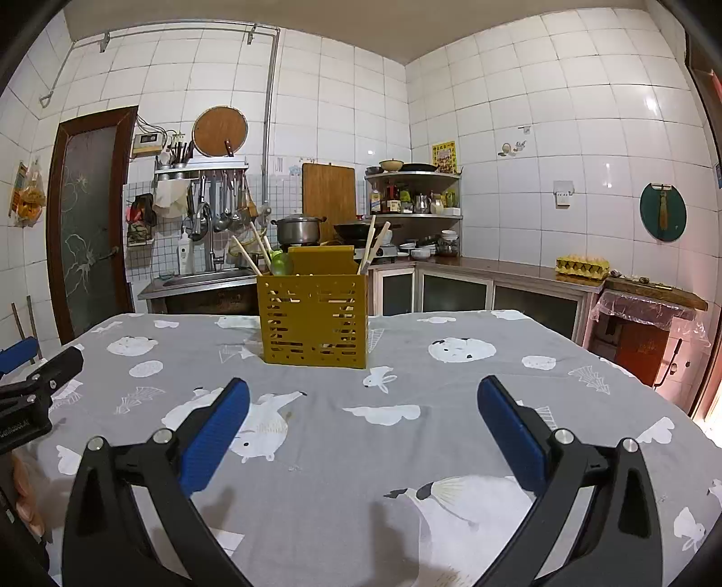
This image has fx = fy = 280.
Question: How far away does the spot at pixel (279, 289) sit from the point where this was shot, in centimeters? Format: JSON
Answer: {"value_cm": 36.4}

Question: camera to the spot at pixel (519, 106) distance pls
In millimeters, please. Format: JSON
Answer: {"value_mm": 1366}

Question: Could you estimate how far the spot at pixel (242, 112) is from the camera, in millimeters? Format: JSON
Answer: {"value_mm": 1417}

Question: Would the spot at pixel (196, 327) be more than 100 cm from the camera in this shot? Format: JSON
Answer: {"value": false}

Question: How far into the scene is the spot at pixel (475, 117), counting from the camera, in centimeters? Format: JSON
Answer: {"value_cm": 167.7}

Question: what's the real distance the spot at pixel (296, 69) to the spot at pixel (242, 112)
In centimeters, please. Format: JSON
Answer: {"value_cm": 58.0}

